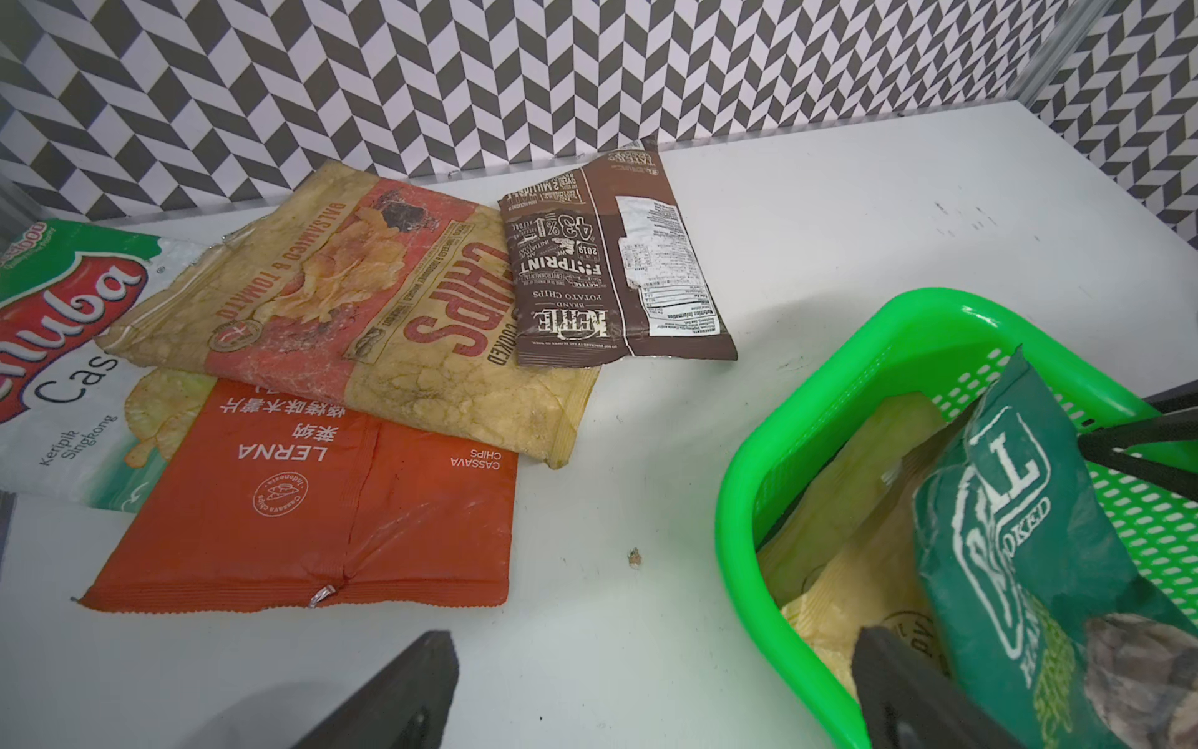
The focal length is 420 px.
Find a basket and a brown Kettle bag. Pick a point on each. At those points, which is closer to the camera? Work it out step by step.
Basket: pixel (777, 440), depth: about 21.5 cm
Brown Kettle bag: pixel (616, 272), depth: about 33.1 cm
Compare the depths: 21.5 < 33.1
Closer: basket
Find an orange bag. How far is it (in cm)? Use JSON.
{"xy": [311, 518], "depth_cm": 23.1}
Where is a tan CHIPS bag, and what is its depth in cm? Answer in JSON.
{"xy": [362, 311], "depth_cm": 28.2}
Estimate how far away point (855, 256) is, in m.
0.42
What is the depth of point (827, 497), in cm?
26.1
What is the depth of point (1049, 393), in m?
0.24
